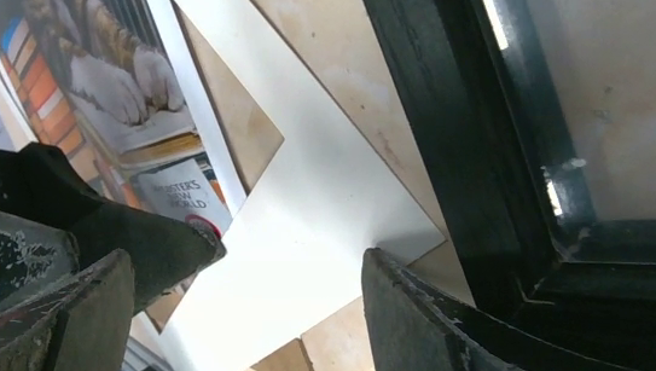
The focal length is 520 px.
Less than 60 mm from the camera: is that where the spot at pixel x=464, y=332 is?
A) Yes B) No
B
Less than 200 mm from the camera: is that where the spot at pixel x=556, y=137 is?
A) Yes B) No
A
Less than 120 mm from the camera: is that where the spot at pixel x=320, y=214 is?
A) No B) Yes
A
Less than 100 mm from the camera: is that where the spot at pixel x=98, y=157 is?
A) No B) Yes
A
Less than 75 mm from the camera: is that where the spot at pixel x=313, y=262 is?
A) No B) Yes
A
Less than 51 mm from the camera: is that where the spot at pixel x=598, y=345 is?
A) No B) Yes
A
